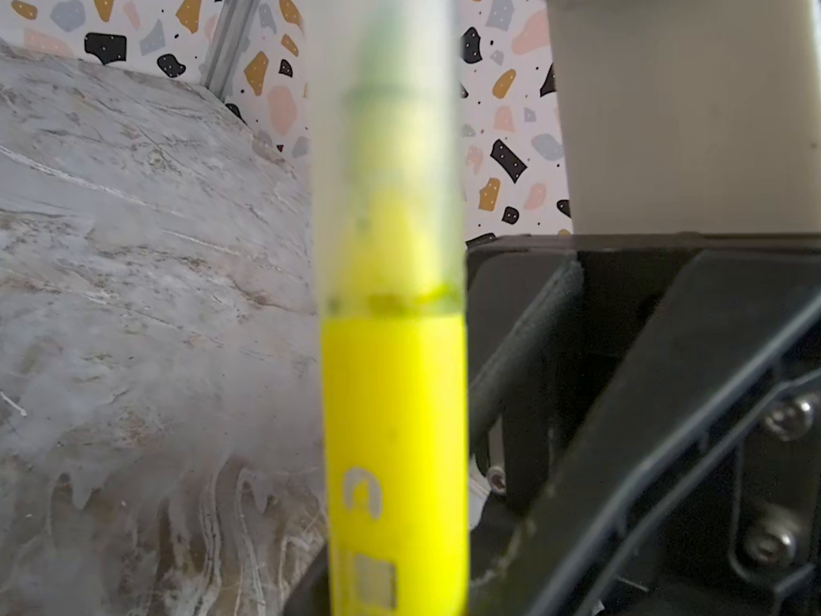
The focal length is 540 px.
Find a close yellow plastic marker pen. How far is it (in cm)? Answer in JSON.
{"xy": [380, 66], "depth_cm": 4.7}
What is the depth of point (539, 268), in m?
0.104
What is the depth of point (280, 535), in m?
0.315
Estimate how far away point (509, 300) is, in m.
0.099
